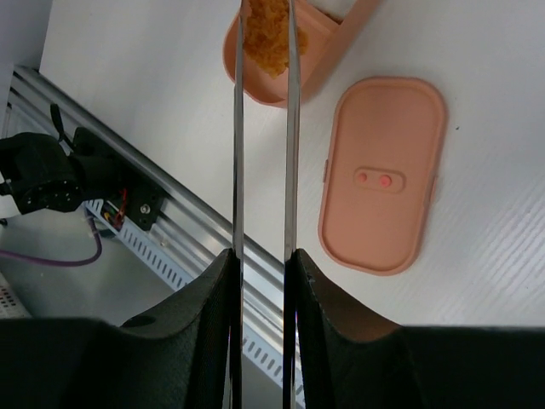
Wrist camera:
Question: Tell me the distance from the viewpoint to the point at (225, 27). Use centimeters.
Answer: Roughly 37.7 centimeters from the viewpoint.

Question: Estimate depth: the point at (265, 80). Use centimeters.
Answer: That's 35.9 centimeters.

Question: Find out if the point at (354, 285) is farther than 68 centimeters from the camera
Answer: No.

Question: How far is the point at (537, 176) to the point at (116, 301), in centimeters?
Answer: approx 57.1 centimeters

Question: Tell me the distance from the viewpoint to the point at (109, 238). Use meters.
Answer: It's 0.524 meters away.

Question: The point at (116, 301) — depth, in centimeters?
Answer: It's 54.0 centimeters away.

